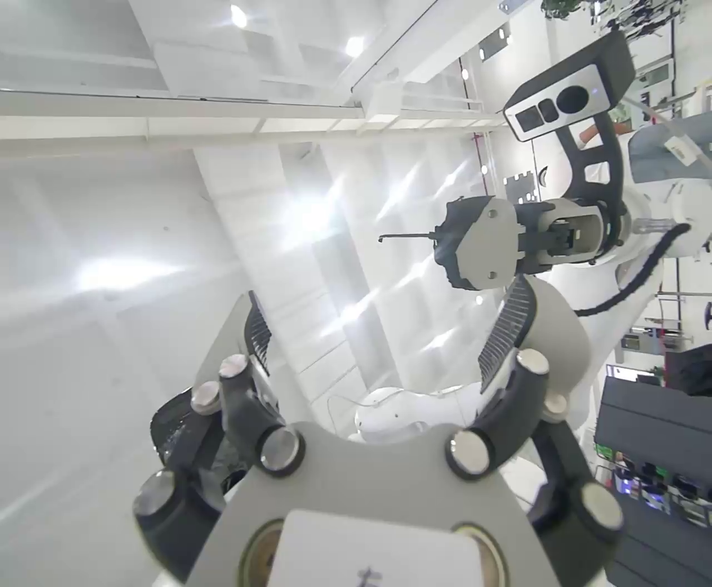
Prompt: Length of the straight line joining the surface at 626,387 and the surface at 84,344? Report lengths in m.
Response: 8.12m.

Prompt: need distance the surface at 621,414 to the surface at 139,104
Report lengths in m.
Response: 8.32m.

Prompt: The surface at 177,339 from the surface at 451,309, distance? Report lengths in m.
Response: 5.59m.

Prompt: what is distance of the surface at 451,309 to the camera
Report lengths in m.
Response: 6.11m.

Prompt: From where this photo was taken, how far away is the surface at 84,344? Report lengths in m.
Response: 3.45m.

